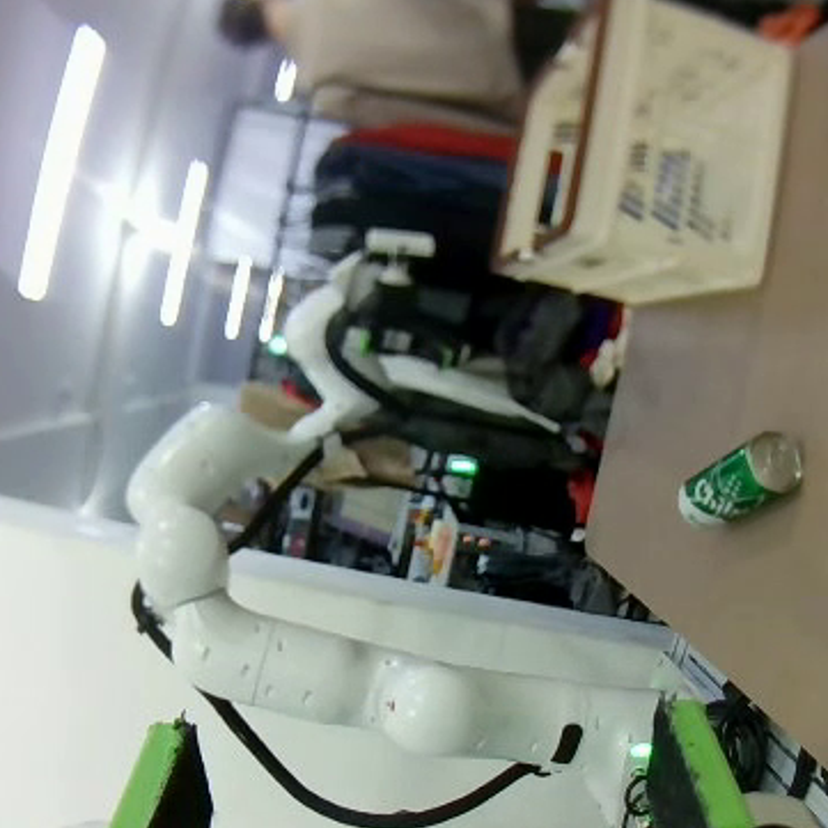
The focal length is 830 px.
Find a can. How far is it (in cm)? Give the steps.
Location: (760, 471)
Opposite edges: (725, 457), (757, 508)
Size in pixels = sqrt((757 - 725)^2 + (508 - 457)^2) = 60 px
Physical size: about 4.7 cm
Distance = focal length * physical size / size in pixels = 830 * 4.7 / 60 = 65.0 cm
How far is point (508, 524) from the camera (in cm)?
249.0
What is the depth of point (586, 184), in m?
0.686
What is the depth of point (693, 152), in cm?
68.9
